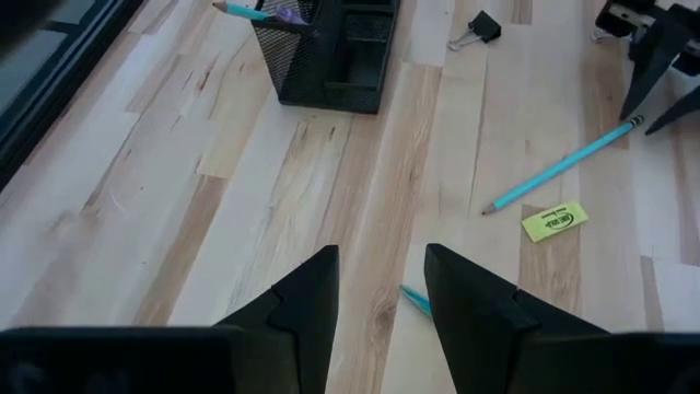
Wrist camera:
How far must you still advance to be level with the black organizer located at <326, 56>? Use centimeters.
25.7 centimetres
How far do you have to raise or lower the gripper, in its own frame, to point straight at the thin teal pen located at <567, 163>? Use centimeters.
down: 2.1 centimetres
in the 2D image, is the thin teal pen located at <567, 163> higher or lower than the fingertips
higher
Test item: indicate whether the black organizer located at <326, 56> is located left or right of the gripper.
left
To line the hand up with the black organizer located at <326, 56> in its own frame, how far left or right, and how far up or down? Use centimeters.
left: 3.5 centimetres and up: 6.9 centimetres
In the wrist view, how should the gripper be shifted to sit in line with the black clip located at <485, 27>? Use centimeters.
right: 13.5 centimetres and up: 10.2 centimetres
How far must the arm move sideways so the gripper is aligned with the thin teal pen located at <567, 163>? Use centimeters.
right: 18.1 centimetres
